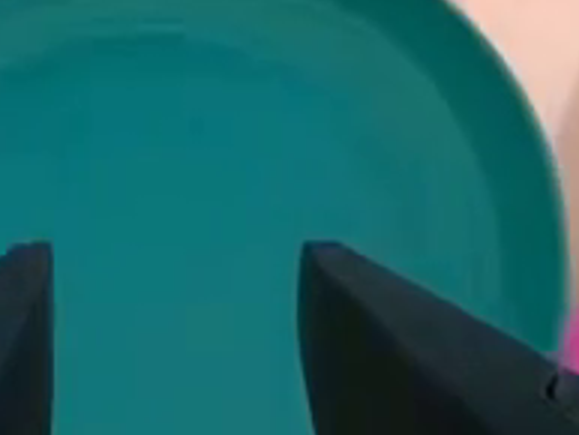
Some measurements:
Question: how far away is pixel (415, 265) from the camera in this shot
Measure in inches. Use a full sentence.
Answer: From the viewpoint of this photo, pixel (415, 265) is 12.1 in away.

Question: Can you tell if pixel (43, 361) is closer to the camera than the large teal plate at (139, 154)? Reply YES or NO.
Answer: YES

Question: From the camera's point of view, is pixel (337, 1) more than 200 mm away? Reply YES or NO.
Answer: YES

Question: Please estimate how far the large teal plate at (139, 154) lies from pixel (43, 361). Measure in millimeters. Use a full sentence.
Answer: The vector from the large teal plate at (139, 154) to pixel (43, 361) has a length of 242 mm.

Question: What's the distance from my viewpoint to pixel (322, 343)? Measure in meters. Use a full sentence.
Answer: In camera coordinates, pixel (322, 343) has a depth of 0.102 m.

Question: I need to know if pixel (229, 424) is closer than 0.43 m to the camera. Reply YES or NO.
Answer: YES

